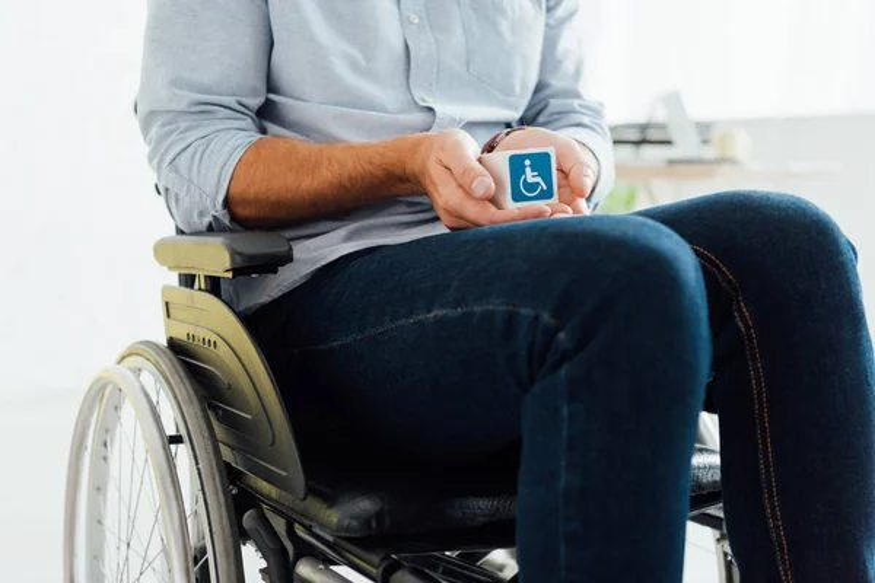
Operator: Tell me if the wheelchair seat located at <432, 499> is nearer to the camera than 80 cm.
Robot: No
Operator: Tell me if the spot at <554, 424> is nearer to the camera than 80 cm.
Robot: No
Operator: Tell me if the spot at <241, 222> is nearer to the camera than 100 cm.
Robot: No
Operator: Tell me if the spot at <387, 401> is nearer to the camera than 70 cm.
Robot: No
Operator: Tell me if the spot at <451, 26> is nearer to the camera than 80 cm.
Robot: No
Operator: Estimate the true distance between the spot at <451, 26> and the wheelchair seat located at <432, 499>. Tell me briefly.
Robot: The spot at <451, 26> and the wheelchair seat located at <432, 499> are 649 mm apart.
